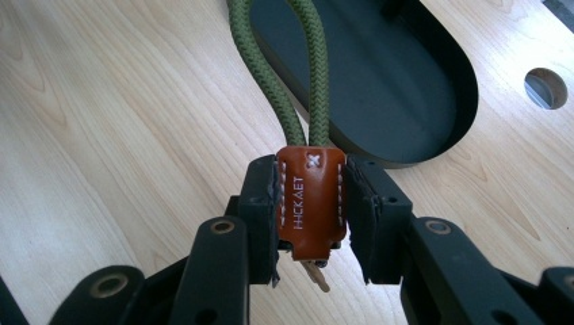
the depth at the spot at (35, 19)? It's about 27.9 cm away.
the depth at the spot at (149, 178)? It's about 25.6 cm away.
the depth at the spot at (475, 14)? It's about 32.8 cm away.
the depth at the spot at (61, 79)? It's about 26.8 cm away.
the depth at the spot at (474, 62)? It's about 31.4 cm away.
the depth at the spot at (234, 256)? It's about 6.1 cm away.
